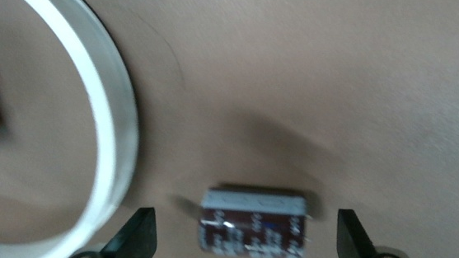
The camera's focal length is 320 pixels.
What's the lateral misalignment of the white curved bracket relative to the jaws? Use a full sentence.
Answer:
Measured sideways from the fingers, the position of the white curved bracket is 6.3 cm left.
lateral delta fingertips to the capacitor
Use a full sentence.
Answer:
The sideways correction needed to align the end effector with the capacitor is 0.7 cm right.
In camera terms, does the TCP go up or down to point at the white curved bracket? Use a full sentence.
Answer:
To point right at the white curved bracket, the image-frame shift for the gripper is up.
